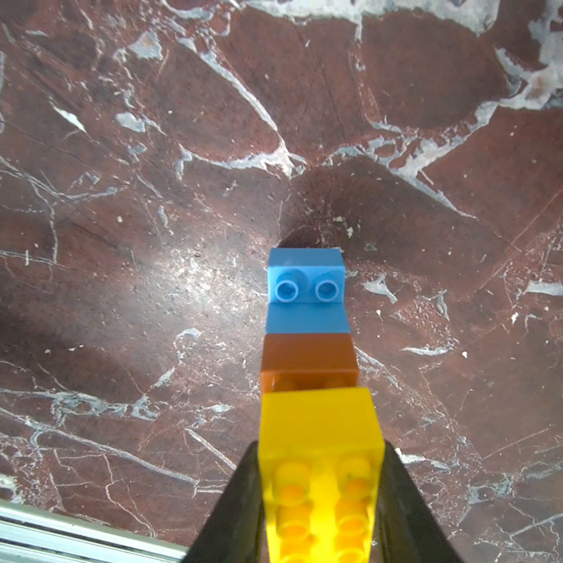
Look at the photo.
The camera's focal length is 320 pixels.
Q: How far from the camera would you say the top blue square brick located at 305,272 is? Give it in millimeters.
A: ~127 mm
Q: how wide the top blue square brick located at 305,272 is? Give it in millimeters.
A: ~31 mm
